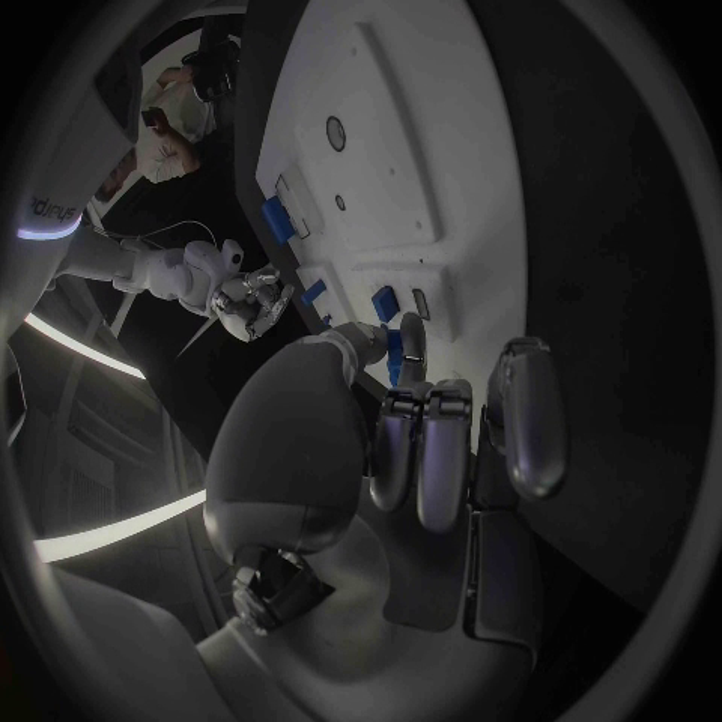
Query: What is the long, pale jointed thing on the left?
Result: A robot arm
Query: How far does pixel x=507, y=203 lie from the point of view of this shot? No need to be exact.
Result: 3 in
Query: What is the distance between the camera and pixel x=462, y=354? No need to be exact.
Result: 7 in
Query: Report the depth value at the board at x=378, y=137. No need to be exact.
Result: 4 in
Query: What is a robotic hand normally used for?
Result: It is normally used for grasping and handling objects.
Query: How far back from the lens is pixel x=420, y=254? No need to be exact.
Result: 6 in
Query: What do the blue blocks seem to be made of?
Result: They seem to be made of plastic.
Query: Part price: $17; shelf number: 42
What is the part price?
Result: The part price is $17.
